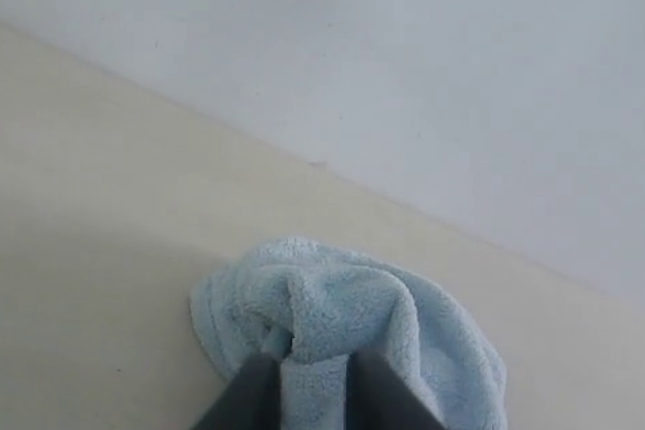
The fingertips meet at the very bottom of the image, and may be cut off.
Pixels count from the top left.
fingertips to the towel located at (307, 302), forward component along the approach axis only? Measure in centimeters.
23.8 cm
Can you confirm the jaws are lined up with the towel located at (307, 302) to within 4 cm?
Nope
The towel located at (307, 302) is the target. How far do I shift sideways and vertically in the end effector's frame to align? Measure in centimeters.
Left: 0.6 cm / down: 8.6 cm
